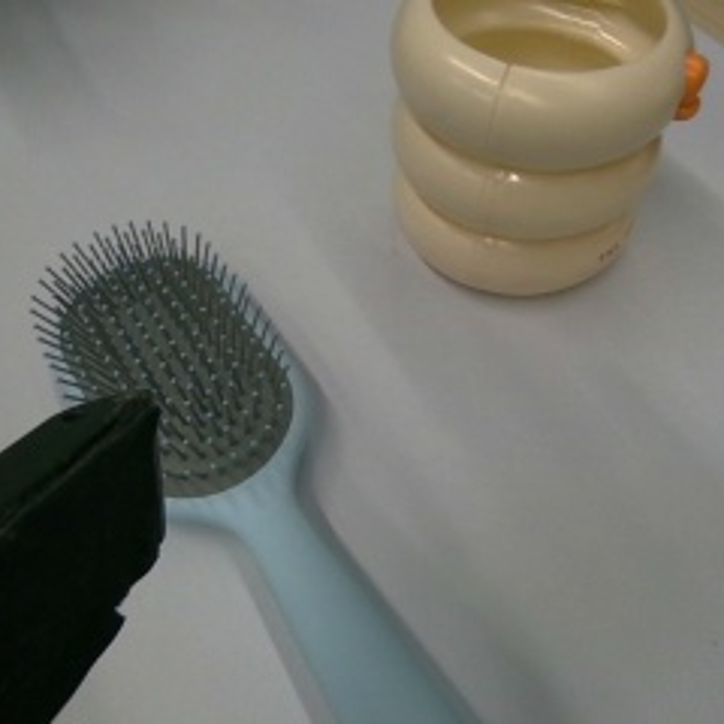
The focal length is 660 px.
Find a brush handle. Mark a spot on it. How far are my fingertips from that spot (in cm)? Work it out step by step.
Where the fingertips would meet: pixel (467, 400), depth: about 11.2 cm
Brush handle: pixel (378, 677), depth: about 19.4 cm
Ahead = object depth - fingertip depth = 19.4 - 11.2 = 8.2 cm
Right of the fingertips: about -2.0 cm
Down from the fingertips: about 8.7 cm
Distance = sqrt(ahead^2 + right^2 + down^2) = sqrt(8.2^2 + (-2.0)^2 + 8.7^2) = 12.1 cm
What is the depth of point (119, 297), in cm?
23.9
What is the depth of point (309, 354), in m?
0.256
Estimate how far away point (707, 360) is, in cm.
25.8
